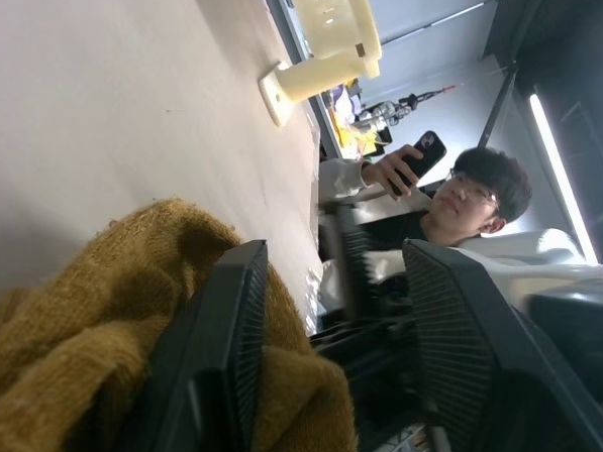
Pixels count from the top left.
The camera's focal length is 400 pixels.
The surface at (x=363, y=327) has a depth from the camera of 12.8 cm.
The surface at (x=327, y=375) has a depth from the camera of 7.6 cm.
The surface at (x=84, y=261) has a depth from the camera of 7.2 cm.
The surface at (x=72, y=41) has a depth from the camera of 12.5 cm.
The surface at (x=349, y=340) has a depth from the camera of 12.2 cm.
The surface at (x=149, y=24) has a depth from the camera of 18.1 cm.
